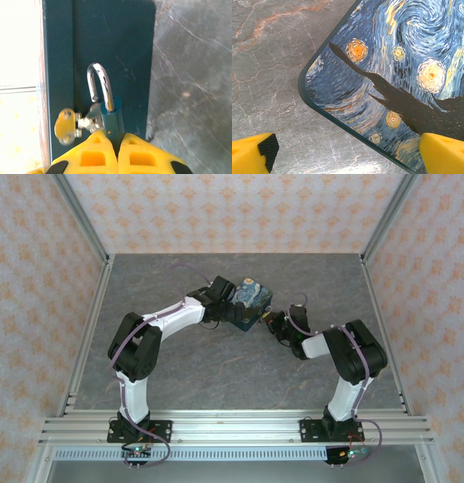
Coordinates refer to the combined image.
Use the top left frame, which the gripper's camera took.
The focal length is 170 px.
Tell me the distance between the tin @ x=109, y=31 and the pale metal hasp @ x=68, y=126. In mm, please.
63 millimetres

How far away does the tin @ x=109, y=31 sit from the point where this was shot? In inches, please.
4.0 inches

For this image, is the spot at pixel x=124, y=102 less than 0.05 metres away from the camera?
no

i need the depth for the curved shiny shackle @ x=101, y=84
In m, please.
0.080 metres

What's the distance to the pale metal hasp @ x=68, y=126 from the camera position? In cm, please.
10.0 centimetres

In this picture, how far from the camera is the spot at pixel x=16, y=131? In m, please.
0.704 metres

